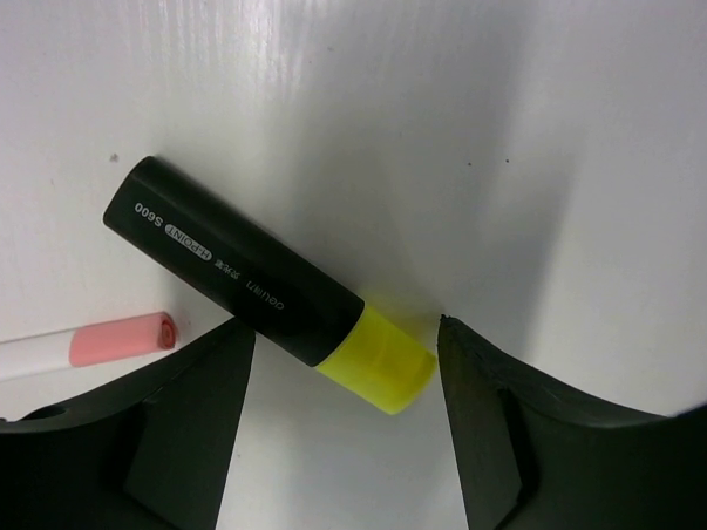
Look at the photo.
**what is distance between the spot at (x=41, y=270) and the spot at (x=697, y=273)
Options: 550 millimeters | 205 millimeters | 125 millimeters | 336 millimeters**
205 millimeters

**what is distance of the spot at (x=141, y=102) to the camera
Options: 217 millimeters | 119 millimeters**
119 millimeters

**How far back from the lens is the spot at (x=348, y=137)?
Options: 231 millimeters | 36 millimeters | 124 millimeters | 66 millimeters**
124 millimeters

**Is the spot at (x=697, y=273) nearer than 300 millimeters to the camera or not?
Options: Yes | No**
Yes

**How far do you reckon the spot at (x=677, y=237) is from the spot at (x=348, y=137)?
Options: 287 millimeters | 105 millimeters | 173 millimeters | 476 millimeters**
105 millimeters

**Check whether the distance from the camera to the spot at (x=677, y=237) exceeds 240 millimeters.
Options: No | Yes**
No

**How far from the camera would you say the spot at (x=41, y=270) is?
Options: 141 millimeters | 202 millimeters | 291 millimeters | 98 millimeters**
141 millimeters

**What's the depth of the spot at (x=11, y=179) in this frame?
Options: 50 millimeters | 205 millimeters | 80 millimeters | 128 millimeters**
128 millimeters

